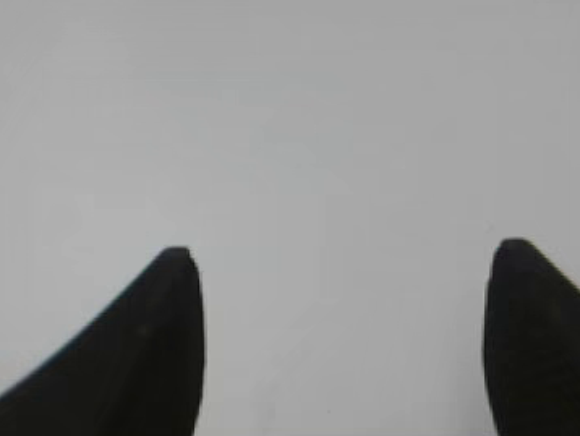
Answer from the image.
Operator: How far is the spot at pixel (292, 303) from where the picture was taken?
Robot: Approximately 13.6 in.
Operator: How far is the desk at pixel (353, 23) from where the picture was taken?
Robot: Approximately 15.9 in.
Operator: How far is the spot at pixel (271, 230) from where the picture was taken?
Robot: Approximately 14.2 in.
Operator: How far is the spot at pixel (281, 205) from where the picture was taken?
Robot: Approximately 14.4 in.
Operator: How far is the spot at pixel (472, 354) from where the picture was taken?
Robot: Approximately 13.1 in.
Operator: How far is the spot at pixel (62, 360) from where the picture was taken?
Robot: Approximately 3.6 in.
